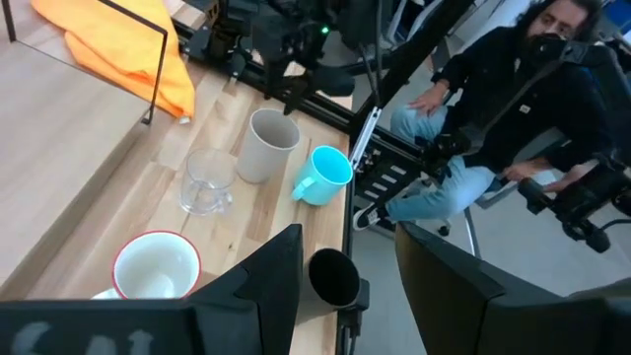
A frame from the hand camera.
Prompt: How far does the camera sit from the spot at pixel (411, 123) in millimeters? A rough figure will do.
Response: Depth: 1618 millimeters.

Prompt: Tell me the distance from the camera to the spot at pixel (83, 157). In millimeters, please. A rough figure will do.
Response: The spot at pixel (83, 157) sits about 414 millimeters away.

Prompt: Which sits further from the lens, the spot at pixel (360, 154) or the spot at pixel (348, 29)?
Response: That would be the spot at pixel (360, 154).

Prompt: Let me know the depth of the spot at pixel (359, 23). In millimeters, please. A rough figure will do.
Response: 362 millimeters.

